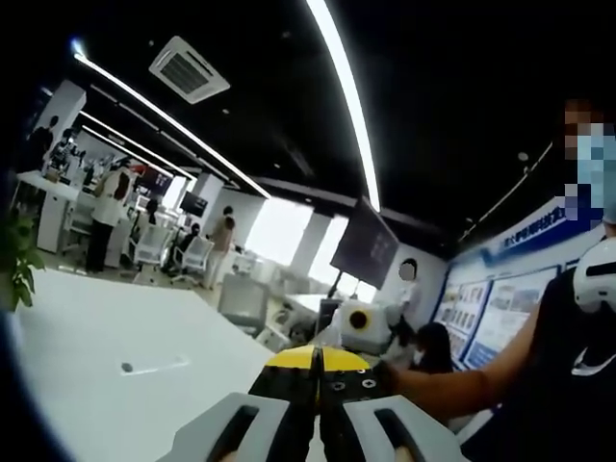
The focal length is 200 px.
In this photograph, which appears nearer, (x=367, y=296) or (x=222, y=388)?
(x=222, y=388)

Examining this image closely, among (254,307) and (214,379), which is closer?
(214,379)

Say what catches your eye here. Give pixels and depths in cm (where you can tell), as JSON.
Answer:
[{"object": "forearm", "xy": [452, 385]}, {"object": "table", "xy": [106, 337]}, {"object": "dark screen", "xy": [366, 241], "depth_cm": 100.2}]

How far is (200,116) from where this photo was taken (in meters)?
2.750

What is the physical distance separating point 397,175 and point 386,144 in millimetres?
701

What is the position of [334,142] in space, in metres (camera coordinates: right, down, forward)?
(0.245, -1.687, 2.834)

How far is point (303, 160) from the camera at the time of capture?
351.5cm

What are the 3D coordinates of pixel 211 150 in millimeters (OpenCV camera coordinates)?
(-2254, -2126, 3465)

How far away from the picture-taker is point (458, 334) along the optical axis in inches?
85.49

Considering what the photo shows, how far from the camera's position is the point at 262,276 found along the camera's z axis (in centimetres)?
477.6

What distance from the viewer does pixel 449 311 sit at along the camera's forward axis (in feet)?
9.632

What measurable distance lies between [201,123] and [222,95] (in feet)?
4.244

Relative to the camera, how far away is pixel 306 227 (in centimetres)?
551.3

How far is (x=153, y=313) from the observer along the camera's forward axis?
25.68 inches

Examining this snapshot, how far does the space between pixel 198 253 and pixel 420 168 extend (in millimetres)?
3621

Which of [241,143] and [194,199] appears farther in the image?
[241,143]

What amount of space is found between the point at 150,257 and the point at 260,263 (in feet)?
9.387

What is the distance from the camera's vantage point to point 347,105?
136.9cm
